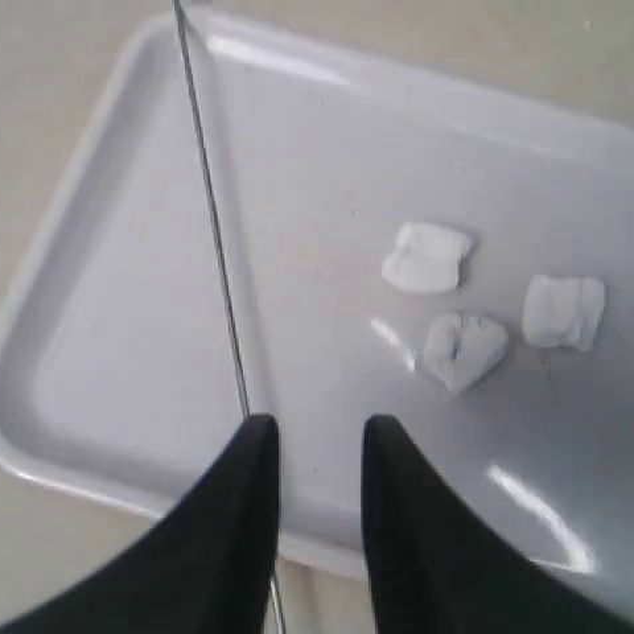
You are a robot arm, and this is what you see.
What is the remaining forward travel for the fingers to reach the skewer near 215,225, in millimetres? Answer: 142 mm or so.
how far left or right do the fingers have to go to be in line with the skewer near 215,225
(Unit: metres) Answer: It's 0.040 m left.
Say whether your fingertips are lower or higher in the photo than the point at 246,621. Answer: In the photo, the fingertips appear higher than the point at 246,621.
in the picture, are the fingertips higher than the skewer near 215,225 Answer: No.
